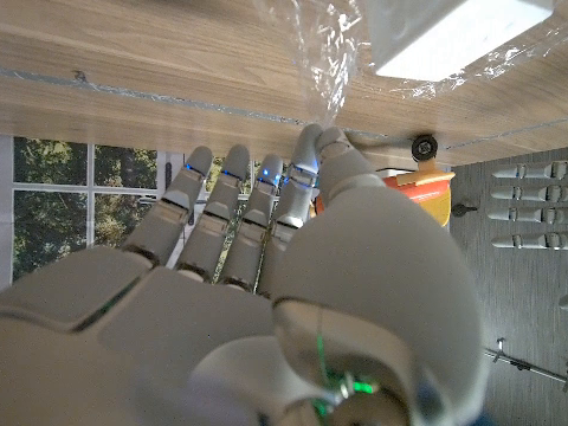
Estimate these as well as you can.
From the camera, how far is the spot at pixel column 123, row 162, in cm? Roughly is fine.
It's about 52 cm away.

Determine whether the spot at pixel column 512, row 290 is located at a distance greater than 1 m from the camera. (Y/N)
Y

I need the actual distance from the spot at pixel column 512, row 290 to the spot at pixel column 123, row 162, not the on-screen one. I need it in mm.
About 2088 mm apart.

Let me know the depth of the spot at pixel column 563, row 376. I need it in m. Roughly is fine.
Somewhere near 1.43 m.

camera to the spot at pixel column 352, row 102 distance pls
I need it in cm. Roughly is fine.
I'd estimate 34 cm.

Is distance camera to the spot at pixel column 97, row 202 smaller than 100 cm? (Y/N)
Y

